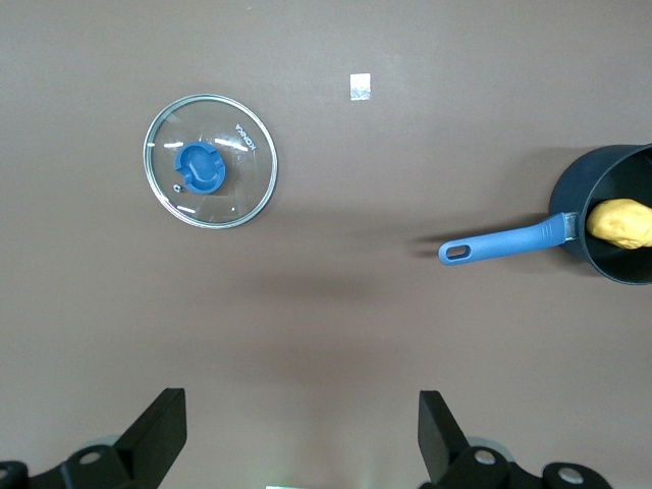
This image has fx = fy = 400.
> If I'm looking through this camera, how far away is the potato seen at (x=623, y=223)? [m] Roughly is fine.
Approx. 0.46 m.
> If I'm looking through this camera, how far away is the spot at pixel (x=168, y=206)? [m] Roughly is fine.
Approx. 0.52 m.
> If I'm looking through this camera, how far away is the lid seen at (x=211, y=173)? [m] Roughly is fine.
Approx. 0.47 m.
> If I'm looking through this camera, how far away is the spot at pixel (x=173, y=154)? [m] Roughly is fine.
Approx. 0.51 m.
